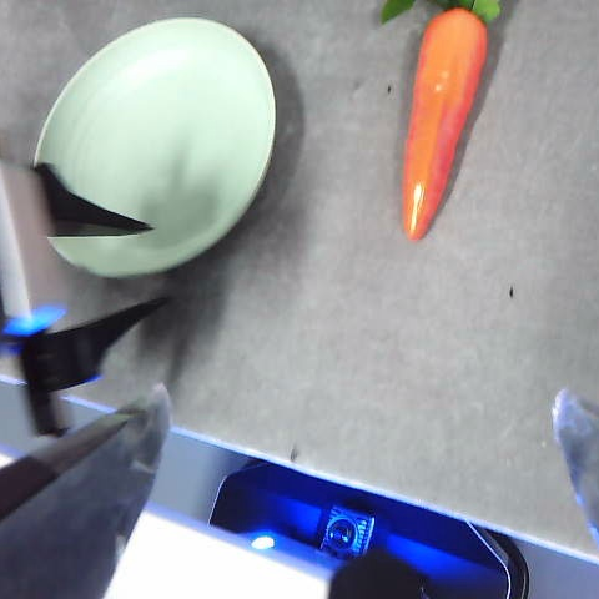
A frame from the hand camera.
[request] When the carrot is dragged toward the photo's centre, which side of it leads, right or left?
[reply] Left
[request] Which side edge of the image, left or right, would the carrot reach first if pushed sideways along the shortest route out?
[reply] Right
